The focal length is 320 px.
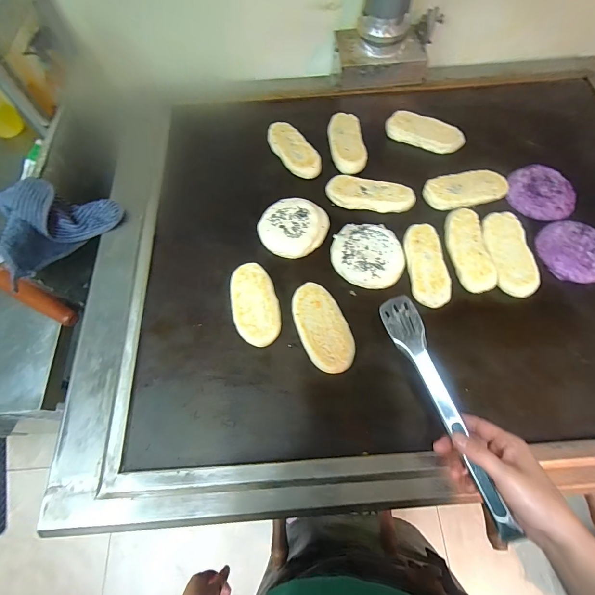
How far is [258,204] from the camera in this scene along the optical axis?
60.9cm

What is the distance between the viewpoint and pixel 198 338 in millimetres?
511

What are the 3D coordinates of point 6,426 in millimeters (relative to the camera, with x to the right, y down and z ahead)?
(-1189, 529, 1327)

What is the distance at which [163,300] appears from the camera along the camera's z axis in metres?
0.548

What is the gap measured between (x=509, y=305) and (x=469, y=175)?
0.839 ft

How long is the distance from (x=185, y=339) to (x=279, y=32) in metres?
0.741

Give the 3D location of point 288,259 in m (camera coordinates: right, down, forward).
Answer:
(-0.017, -0.067, 0.572)

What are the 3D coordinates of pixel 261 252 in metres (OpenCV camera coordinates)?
(-0.065, -0.082, 0.581)

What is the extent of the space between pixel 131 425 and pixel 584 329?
2.296ft

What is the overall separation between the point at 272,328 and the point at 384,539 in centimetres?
43.6

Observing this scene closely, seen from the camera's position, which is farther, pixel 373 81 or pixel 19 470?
pixel 19 470

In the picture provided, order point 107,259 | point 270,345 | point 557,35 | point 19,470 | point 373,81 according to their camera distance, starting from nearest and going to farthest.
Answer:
1. point 270,345
2. point 107,259
3. point 373,81
4. point 557,35
5. point 19,470

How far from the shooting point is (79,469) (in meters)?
0.446

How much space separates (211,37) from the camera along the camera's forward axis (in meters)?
0.756

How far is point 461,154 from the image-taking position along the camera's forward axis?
674 mm

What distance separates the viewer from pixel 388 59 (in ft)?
2.307

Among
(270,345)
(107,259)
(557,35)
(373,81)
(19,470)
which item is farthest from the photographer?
(19,470)

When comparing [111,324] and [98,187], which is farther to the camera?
[98,187]

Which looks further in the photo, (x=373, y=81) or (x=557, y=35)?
(x=557, y=35)

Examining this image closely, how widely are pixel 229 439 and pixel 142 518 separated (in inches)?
5.50

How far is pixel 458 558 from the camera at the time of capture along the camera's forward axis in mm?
1098

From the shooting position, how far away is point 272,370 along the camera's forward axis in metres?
0.495

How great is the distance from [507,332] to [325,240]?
1.072 ft
